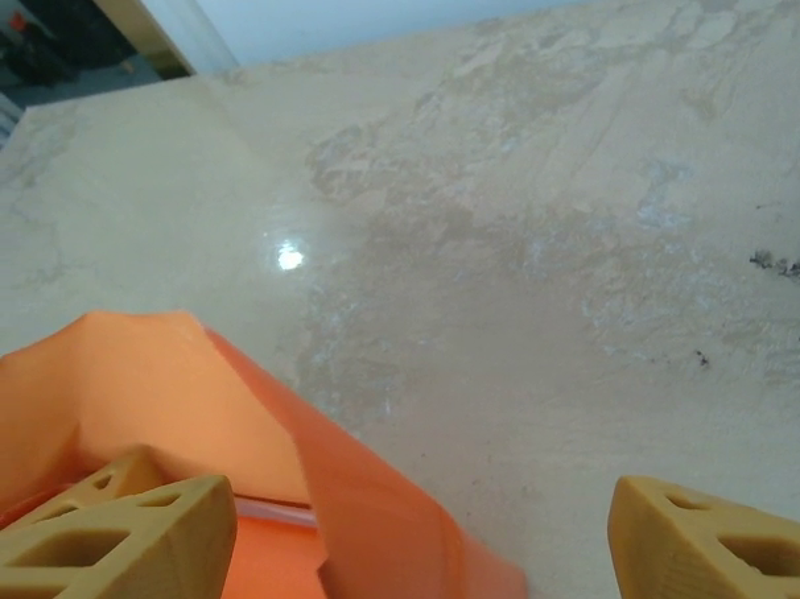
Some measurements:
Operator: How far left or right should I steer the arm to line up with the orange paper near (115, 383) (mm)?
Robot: 89 mm to the left.
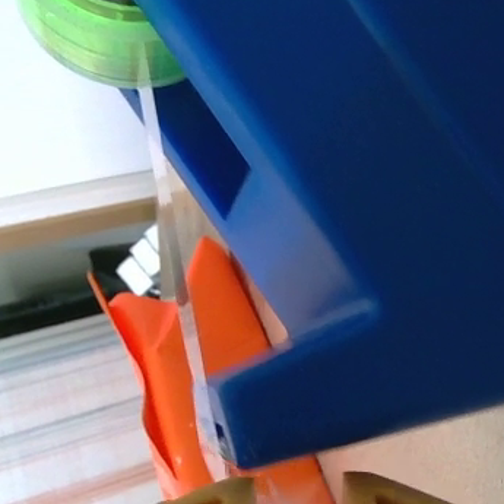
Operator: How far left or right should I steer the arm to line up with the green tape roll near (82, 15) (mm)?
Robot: 36 mm to the left.
